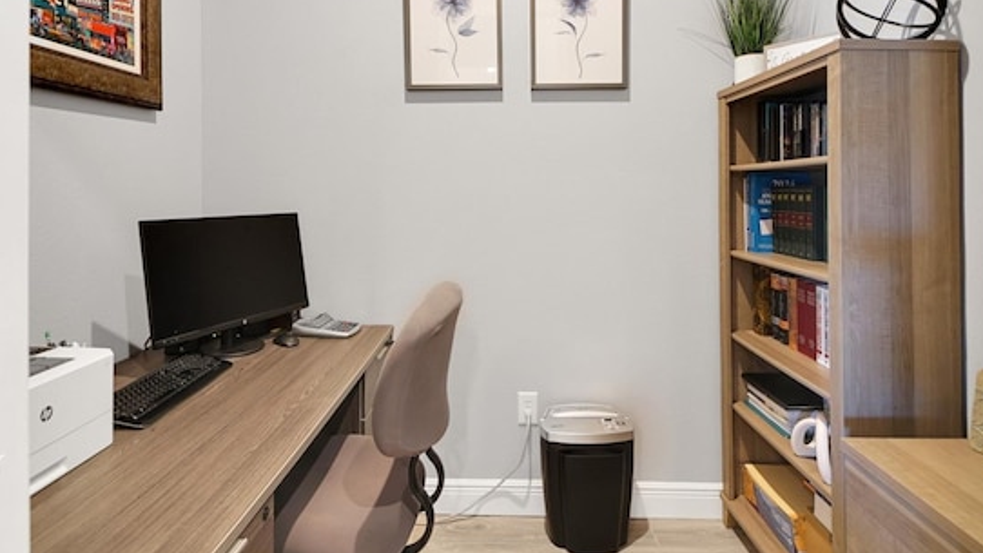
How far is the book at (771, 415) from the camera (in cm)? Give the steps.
Endpoints: (745, 396), (791, 433)
Actual size ≈ 19.5 cm
Apparent size = √((791 − 745)² + (433 − 396)²) = 59 px
Focal length ≈ 560 px
Depth = focal length × actual size / apparent size = 560 × 19.5 / 59 = 185.1 cm
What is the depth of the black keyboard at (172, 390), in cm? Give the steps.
Endpoints: (114, 424), (227, 360)
Actual size ≈ 32.0 cm
Apparent size = √((227 − 114)² + (424 − 360)²) = 130 px
Depth = focal length × actual size / apparent size = 560 × 32.0 / 130 = 137.8 cm
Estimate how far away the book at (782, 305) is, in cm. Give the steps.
Endpoints: (783, 275), (783, 343)
Actual size ≈ 22.8 cm
Apparent size = 343 − 275 = 68 px
Depth = focal length × actual size / apparent size = 560 × 22.8 / 68 = 187.8 cm
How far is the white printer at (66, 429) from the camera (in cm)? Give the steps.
Endpoints: (50, 347), (50, 484)
Actual size ≈ 25.2 cm
Apparent size = 484 − 347 = 137 px
Depth = focal length × actual size / apparent size = 560 × 25.2 / 137 = 103.0 cm
